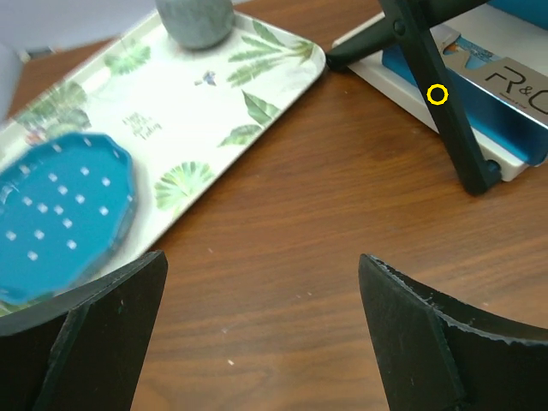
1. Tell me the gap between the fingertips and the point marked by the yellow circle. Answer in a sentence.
Right now, the point marked by the yellow circle is 21.4 cm from the gripper tips.
